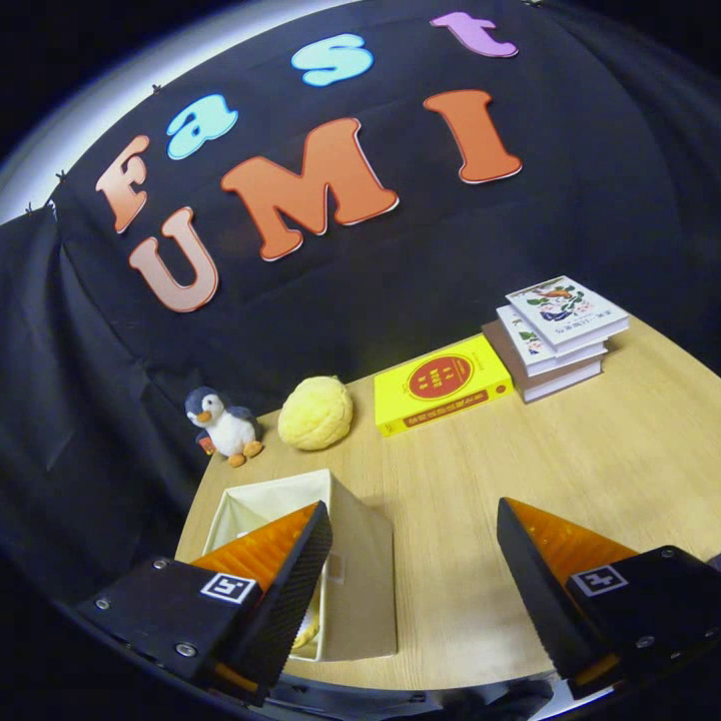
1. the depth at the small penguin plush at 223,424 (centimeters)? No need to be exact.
66 centimeters, roughly.
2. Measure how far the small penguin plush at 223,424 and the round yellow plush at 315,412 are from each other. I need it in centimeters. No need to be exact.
Looks like 26 centimeters.
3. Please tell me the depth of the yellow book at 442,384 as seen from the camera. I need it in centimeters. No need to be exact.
60 centimeters, roughly.
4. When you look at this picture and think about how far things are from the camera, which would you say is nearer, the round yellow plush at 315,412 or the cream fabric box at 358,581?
the cream fabric box
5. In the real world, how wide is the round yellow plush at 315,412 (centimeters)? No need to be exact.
The round yellow plush at 315,412: about 15 centimeters.
